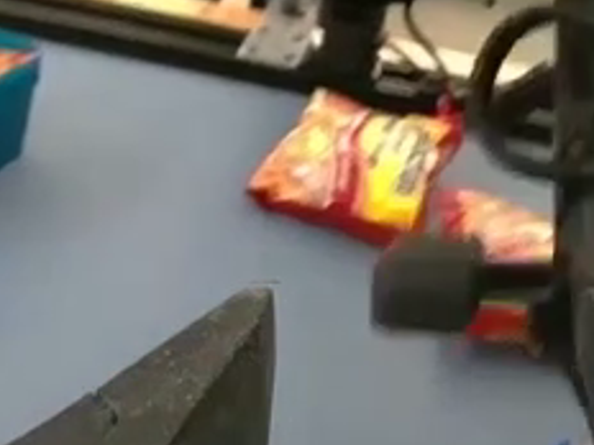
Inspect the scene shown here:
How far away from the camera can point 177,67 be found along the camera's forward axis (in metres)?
0.670

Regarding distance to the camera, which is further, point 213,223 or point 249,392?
point 213,223

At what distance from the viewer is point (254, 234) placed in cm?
48.9

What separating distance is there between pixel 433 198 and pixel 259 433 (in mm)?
448

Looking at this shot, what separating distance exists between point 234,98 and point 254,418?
0.557 m

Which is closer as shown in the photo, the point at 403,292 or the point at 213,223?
the point at 403,292

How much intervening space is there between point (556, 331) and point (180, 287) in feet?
0.697

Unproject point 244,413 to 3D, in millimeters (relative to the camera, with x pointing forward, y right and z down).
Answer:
(88, -5, 20)

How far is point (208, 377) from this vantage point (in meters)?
0.080

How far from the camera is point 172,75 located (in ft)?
2.148

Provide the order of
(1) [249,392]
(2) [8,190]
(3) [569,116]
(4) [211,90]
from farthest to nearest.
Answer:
(4) [211,90] > (2) [8,190] > (3) [569,116] > (1) [249,392]

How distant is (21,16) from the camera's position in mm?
678

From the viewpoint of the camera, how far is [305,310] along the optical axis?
1.432ft

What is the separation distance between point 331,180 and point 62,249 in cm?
15.9

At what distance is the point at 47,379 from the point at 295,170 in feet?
0.668

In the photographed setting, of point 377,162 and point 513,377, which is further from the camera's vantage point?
point 377,162

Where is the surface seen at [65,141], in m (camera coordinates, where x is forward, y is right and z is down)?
(0.545, -0.149, -0.053)

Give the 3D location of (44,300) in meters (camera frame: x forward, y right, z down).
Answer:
(0.414, -0.122, 0.037)

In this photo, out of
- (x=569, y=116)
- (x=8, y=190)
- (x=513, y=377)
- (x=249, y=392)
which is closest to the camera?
(x=249, y=392)

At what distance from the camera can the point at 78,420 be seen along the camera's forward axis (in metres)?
0.072

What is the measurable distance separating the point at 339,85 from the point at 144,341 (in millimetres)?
329

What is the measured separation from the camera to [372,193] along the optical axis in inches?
19.37

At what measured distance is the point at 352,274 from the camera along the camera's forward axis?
468 mm
